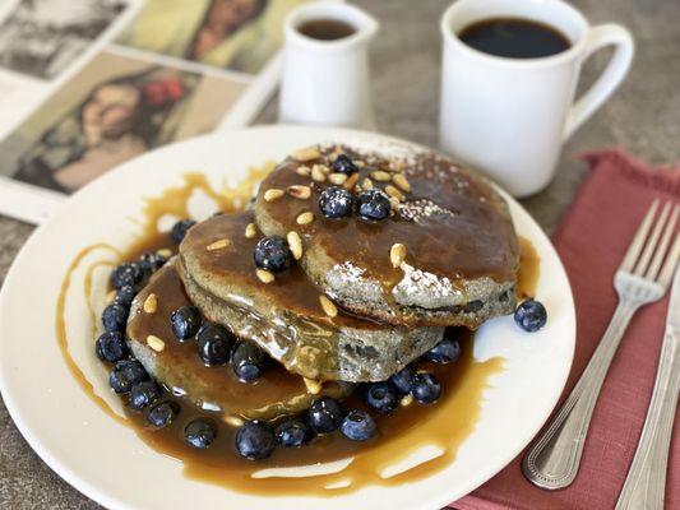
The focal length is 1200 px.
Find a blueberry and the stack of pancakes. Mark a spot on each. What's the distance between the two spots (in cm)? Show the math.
Blueberry: pixel (273, 254), depth ≈ 53.2 cm
Stack of pancakes: pixel (334, 278), depth ≈ 53.0 cm
Difference in the image plane ≈ 2.9 cm
Depth difference = 53.2 − 53.0 = 0.2 cm
Distance = √(difference in the image plane² + depth difference²) = √(2.9² + 0.2²) = 2.9 cm
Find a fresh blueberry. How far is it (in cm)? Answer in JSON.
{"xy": [214, 344], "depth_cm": 53.2}
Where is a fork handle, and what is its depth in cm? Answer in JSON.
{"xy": [576, 413], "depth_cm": 56.1}
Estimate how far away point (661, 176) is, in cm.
70.6
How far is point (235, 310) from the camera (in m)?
0.541
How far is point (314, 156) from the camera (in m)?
0.605
